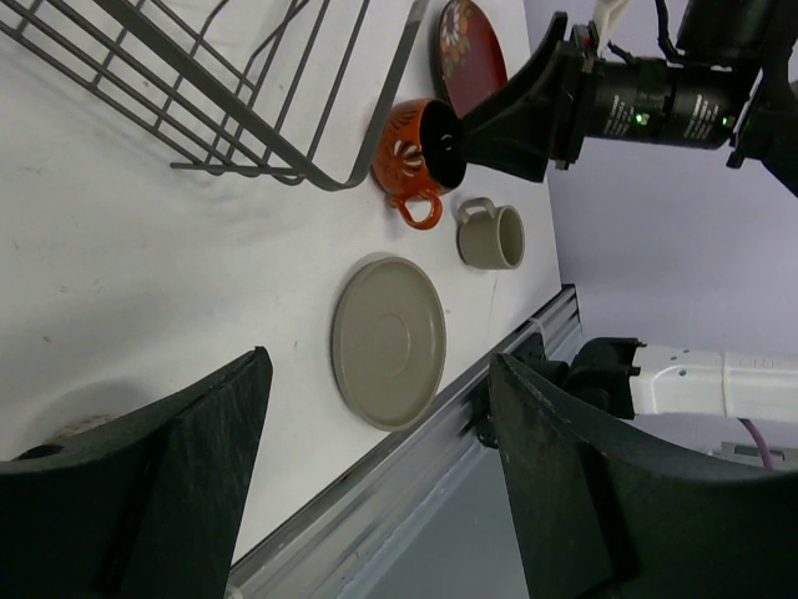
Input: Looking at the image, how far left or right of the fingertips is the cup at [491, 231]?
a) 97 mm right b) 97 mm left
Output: a) 97 mm right
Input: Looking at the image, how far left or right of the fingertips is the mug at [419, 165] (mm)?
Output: 20 mm right.
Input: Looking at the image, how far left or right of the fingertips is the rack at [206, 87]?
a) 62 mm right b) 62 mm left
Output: b) 62 mm left
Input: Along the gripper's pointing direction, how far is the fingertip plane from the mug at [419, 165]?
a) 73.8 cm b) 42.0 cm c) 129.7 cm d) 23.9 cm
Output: d) 23.9 cm
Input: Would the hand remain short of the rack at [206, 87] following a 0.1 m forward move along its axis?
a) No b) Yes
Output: a) No
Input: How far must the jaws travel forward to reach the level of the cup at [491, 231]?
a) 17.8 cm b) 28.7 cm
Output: b) 28.7 cm
